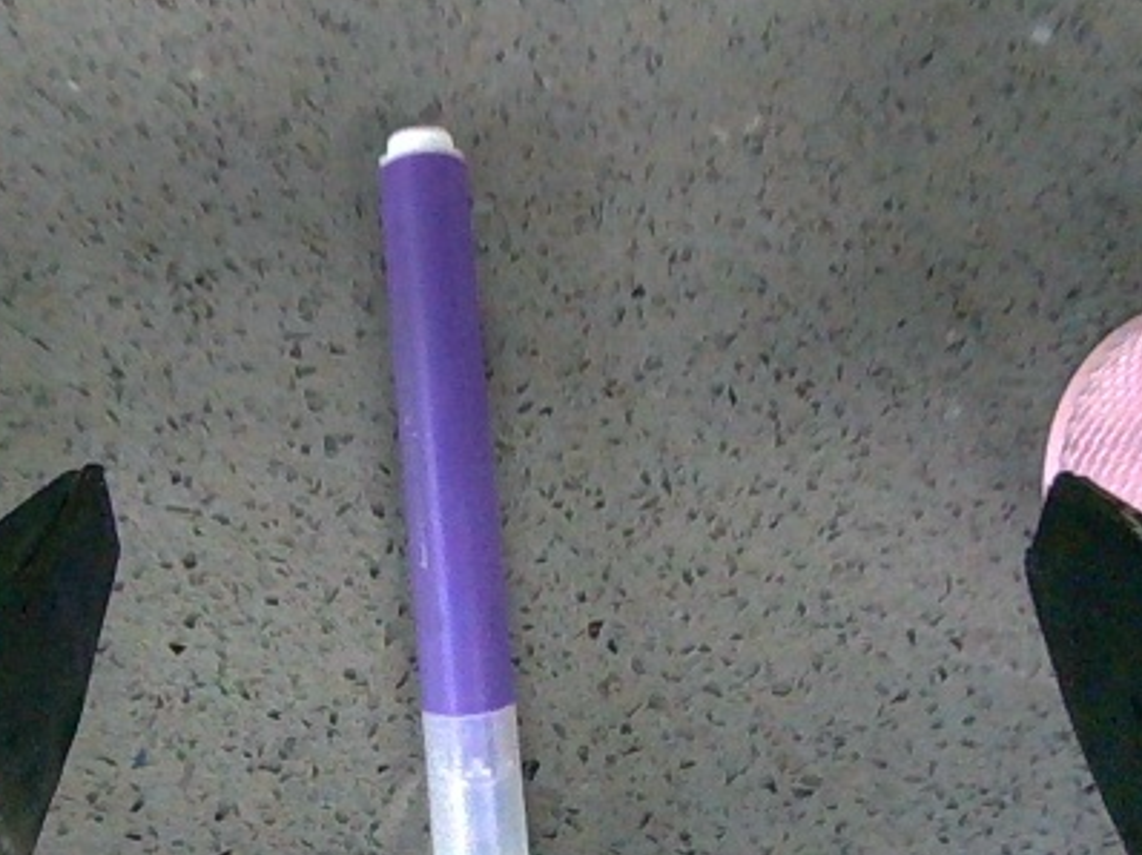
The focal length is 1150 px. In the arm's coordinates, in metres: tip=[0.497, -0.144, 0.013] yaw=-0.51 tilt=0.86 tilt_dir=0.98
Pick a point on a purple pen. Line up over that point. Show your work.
Purple pen: pixel (446, 440)
Going straight down, the gripper lands at: (453, 587)
Error right in the image ≈ -0.002 m
Error up in the image ≈ 0.023 m
Image right, in the arm's axes = (cos(yaw), sin(yaw)) = (cos(-0.51), sin(-0.51)) = (0.873, -0.488)
Image up, in the arm's axes = (-sin(yaw), cos(yaw)) = (0.488, 0.873)
Move = error right × image right + error up × image up = -0.002 × (0.873, -0.488) + 0.023 × (0.488, 0.873) = (0.009, 0.021) m
Goal = tip + move = (0.497, -0.144) + (0.009, 0.021) = (0.506, -0.123) m
Length of the move = √(0.009² + 0.021²) = 0.023 m
Lined up to begin with (within 0.02 m)? 0.023 ≥ 0.02, so no
